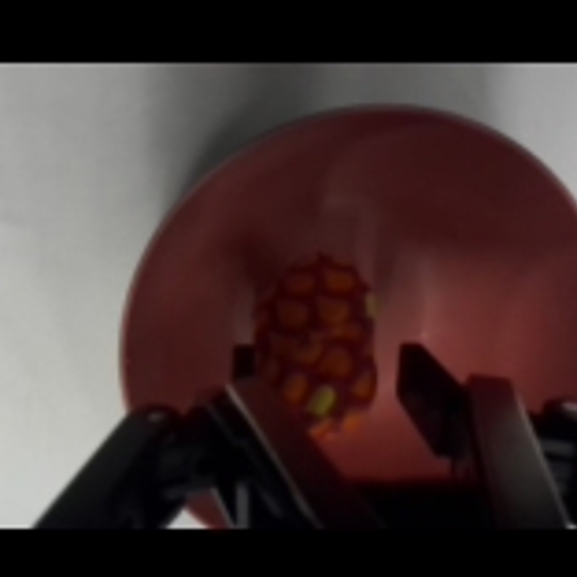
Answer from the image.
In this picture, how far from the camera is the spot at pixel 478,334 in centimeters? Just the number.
21.6

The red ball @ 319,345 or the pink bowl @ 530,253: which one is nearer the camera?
red ball

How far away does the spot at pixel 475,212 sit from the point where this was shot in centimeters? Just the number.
19.3

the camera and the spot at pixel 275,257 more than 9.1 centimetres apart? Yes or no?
Yes.

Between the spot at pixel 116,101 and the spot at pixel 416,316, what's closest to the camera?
spot at pixel 116,101

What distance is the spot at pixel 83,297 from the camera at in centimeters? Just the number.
20.1

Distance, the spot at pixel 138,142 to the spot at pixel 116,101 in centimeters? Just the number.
1.9

